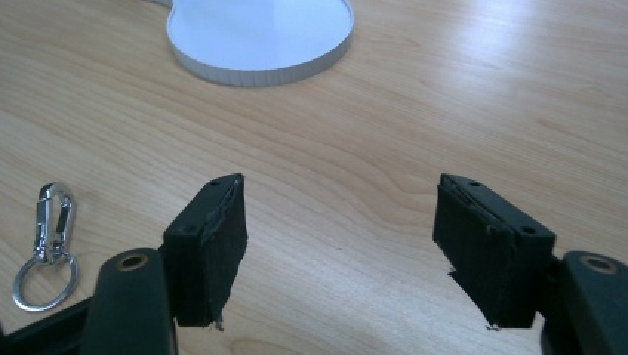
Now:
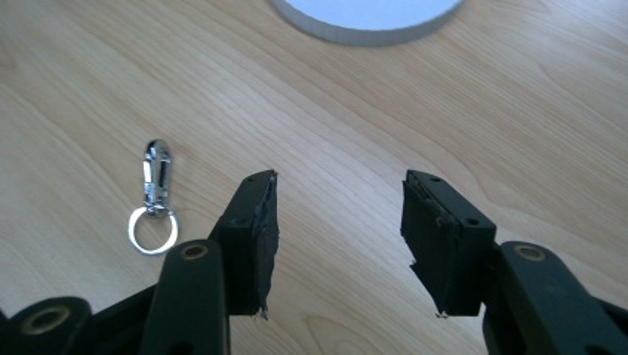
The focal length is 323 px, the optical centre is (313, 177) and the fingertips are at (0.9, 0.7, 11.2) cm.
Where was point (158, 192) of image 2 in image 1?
[54, 238]
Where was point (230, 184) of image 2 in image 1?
[141, 220]
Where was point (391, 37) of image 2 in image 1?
[290, 74]
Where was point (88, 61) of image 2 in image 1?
out of view
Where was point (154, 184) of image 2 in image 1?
[50, 228]
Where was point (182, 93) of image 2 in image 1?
[91, 145]
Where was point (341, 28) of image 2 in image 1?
[243, 72]
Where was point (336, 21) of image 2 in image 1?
[238, 66]
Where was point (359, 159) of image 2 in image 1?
[273, 176]
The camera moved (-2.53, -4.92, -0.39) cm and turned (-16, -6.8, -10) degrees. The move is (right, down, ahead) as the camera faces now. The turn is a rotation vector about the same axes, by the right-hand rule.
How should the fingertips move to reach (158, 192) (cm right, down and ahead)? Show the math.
Match in image 1: (54, 238)
Lens distortion: small
Corrected for the turn = (54, 238) rotated by (16, 6.8, 10) degrees = (112, 107)
Parallax in y = 107 - 192 = -85 px
Pixels from centre = 107 - 177 = -70 px
Depth = (focal length · move down - pixels from centre · move ahead) / parallax = (323 · (-4.92) - (-70) · (-0.39)) / (-85) = (-1589.16 - 27.3) / (-85) = -1616.46 / (-85) = 19.0 cm
Right of the camera = (x - centre x) · depth / focal length = (158 - 313) · 19.0 / 323 = -9.1 cm
Down from the camera = (y - centre y) · depth / focal length = (192 - 177) · 19.0 / 323 = 0.9 cm
Offset = (right, down, depth) - fingertips = (-9.1, 0.9, 19.0) - (0.9, 0.7, 11.2) = (-10.0, 0.2, 7.8) cm
Would the fingertips close on that exact spot? no
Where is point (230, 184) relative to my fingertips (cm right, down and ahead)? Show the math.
Match in image 1: (141, 220)
Lens distortion: small
Corrected for the turn = (141, 220) rotated by (16, 6.8, 10) degrees = (189, 103)
Parallax in y = 103 - 184 = -81 px
Pixels from centre = 103 - 177 = -74 px
Depth = (focal length · move down - pixels from centre · move ahead) / parallax = (323 · (-4.92) - (-74) · (-0.39)) / (-81) = (-1589.16 - 28.86) / (-81) = -1618.02 / (-81) = 20.0 cm
Right of the camera = (x - centre x) · depth / focal length = (230 - 313) · 20.0 / 323 = -5.1 cm
Down from the camera = (y - centre y) · depth / focal length = (184 - 177) · 20.0 / 323 = 0.4 cm
Offset = (right, down, depth) - fingertips = (-5.1, 0.4, 20.0) - (0.9, 0.7, 11.2) = (-6.0, -0.3, 8.8) cm
Would the fingertips close on that exact spot? no
